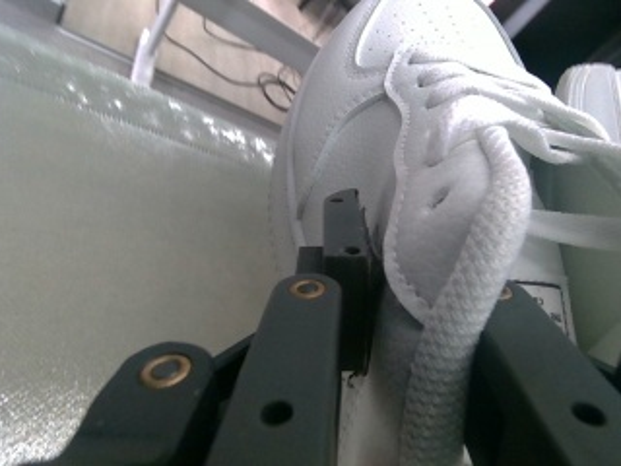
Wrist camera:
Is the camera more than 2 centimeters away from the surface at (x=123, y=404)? Yes
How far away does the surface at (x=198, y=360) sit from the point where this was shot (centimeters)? Approx. 6.3 centimeters
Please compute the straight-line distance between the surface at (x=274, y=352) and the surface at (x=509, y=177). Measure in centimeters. Approx. 5.3 centimeters
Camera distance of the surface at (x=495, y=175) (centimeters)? Approx. 7.7 centimeters
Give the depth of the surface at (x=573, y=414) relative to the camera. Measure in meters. Approx. 0.048 meters
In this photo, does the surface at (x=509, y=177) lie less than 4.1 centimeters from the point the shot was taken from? No
